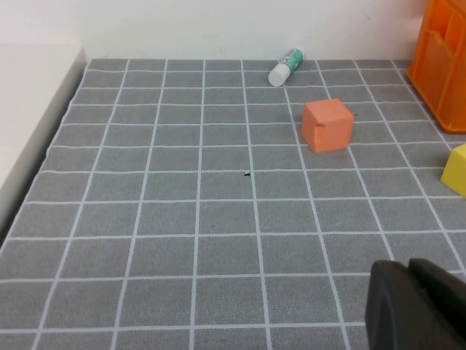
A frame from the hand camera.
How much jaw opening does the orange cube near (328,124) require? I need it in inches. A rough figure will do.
I'd estimate 2in.
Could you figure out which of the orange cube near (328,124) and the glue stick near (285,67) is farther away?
The glue stick.
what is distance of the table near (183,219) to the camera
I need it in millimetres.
Approximately 361mm.
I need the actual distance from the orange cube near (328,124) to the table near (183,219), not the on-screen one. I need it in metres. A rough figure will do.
It's about 0.16m.
